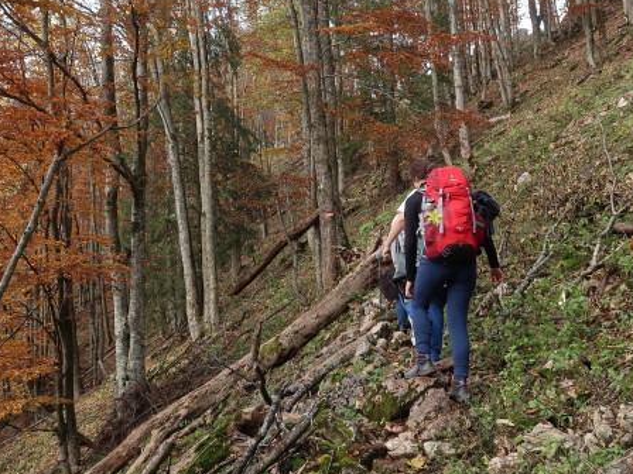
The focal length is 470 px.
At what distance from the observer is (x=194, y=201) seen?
18.6 meters

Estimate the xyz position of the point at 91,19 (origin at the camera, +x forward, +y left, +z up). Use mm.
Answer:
(8039, 3956, 3836)

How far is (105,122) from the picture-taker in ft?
25.0

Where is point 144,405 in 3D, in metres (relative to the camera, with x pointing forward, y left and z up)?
(8.72, 3.11, -3.04)

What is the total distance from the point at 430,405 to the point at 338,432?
789 millimetres

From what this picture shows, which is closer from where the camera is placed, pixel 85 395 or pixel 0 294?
pixel 0 294

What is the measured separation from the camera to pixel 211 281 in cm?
1385

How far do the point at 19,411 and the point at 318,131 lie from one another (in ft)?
25.0

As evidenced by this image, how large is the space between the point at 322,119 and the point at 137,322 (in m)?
5.43

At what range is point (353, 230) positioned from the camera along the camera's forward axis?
50.2ft

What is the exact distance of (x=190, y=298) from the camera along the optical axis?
45.9ft

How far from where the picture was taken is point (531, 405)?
3451mm

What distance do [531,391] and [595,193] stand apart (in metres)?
3.21

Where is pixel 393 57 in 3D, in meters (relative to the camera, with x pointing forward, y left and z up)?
(9.05, -1.49, 3.51)

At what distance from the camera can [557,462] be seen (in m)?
2.93

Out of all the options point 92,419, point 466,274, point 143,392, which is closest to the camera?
point 466,274

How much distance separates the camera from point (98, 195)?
2322cm

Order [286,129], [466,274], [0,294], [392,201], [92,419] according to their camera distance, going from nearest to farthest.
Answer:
[466,274] → [0,294] → [92,419] → [392,201] → [286,129]

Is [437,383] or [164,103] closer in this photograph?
[437,383]

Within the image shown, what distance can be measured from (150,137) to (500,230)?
16578 mm

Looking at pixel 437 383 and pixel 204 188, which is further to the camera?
pixel 204 188

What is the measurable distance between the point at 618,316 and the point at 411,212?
1870mm

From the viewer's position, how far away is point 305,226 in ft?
31.5
